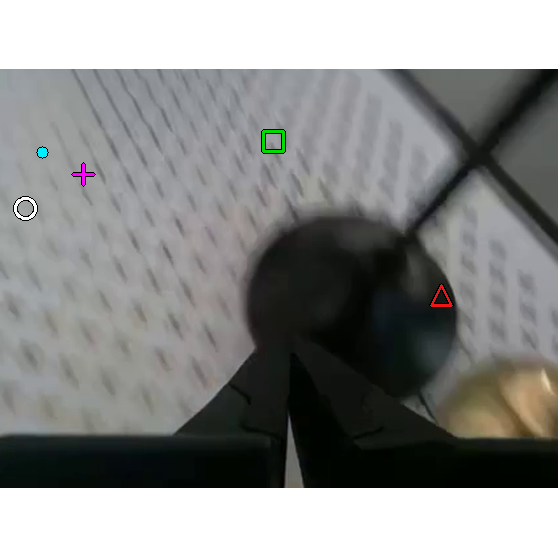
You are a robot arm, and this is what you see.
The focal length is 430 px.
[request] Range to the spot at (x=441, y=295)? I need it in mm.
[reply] 127 mm.
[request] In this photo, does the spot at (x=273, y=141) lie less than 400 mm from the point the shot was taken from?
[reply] Yes.
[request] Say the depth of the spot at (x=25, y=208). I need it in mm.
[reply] 132 mm.
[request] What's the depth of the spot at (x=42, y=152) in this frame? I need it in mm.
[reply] 144 mm.
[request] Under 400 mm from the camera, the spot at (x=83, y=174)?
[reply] Yes.
